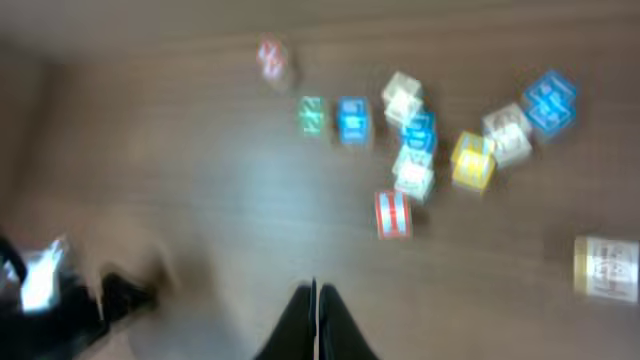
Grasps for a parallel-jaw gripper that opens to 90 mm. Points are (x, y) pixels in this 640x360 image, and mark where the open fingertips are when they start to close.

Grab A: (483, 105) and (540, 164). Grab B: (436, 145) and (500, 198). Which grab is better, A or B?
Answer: A

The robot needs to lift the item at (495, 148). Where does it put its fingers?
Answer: [[461, 128], [509, 169]]

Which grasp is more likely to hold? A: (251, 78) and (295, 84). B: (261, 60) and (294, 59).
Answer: B

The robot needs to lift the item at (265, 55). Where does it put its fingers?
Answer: [[268, 80], [286, 41]]

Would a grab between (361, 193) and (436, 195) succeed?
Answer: No

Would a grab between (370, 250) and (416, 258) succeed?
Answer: No

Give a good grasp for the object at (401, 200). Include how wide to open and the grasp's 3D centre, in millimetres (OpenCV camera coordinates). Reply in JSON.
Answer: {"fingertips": [[371, 216], [422, 212]], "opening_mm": 52, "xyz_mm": [81, 37, 331]}

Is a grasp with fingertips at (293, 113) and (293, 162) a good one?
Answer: No

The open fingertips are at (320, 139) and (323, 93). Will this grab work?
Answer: Yes

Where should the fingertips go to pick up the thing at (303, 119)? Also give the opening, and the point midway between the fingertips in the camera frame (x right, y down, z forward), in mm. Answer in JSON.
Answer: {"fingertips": [[310, 141], [329, 91]], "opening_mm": 64, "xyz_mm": [3, -74, 384]}

